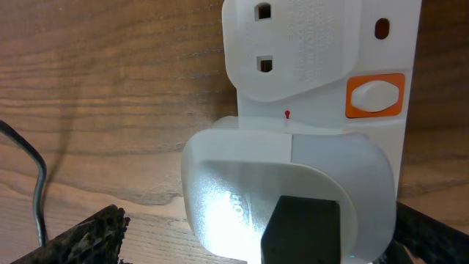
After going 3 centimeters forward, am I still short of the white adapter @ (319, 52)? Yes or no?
no
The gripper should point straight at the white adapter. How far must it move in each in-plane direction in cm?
right 3, up 6
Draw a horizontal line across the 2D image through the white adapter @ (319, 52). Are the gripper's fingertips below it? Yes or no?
yes
